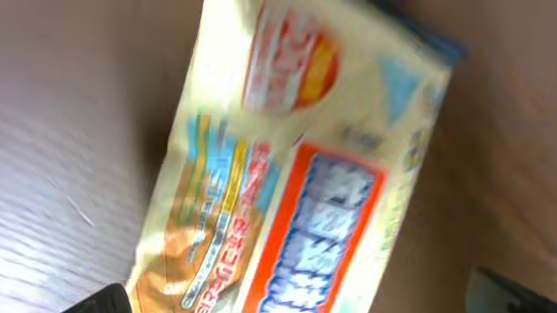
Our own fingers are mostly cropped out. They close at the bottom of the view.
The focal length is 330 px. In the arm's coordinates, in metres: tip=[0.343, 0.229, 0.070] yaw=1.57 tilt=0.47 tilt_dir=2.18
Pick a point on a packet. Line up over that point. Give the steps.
Packet: pixel (292, 101)
Going straight down, the gripper lands at: (244, 248)
Error right in the picture ≈ 0.020 m
Error up in the picture ≈ 0.061 m
Picture right, in the arm's axes = (cos(yaw), sin(yaw)) = (cos(1.57), sin(1.57)) = (0.001, 1.000)
Picture up, in the arm's axes = (-sin(yaw), cos(yaw)) = (-1.000, 0.001)
Move = error right · picture right + error up · picture up = 0.020 · (0.001, 1.000) + 0.061 · (-1.000, 0.001) = (-0.061, 0.020) m
New position = tip + move = (0.343, 0.229) + (-0.061, 0.020) = (0.282, 0.249) m
Length of the move = √((-0.061)² + 0.020²) = 0.064 m
Lined up before the move (within 0.02 m)? 0.064 ≥ 0.02, so no
